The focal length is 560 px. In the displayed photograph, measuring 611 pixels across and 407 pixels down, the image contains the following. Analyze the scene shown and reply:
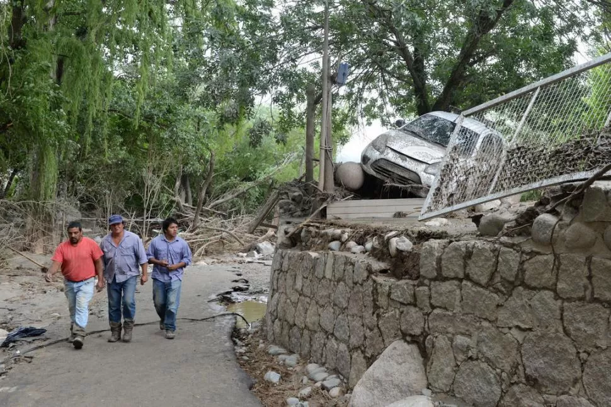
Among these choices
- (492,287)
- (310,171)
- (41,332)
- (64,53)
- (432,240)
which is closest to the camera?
(492,287)

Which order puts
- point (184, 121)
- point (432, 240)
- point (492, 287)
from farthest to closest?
point (184, 121) → point (432, 240) → point (492, 287)

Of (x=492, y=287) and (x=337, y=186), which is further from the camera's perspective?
(x=337, y=186)

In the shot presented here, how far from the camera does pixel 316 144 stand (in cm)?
2652

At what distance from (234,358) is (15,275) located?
29.0ft

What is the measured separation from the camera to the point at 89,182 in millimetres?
22109

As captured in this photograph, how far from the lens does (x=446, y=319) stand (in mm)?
4566

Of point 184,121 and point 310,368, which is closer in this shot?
point 310,368

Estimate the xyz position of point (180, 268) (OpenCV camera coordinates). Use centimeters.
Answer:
(-181, 94, 809)

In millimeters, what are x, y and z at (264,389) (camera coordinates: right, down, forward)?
(-447, 2040, 6141)

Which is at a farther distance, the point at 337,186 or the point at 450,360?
the point at 337,186

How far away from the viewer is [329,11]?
1514 cm

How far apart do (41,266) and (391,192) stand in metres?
7.87

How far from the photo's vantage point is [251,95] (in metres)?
15.9

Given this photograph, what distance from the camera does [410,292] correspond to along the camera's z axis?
16.4 feet

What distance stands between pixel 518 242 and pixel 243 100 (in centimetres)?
1267

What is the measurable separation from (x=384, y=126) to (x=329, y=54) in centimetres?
370

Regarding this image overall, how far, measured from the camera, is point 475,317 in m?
4.27

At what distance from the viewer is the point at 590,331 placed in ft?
11.2

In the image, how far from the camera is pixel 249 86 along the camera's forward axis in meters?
15.6

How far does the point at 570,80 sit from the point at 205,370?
4.89 meters

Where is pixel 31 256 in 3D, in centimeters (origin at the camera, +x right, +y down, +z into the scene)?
(-756, 145, 1543)

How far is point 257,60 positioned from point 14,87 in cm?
634
